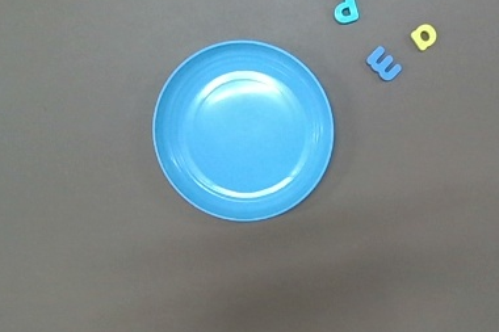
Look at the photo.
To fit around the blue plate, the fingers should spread 19.7cm.
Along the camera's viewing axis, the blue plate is 57.3cm out.
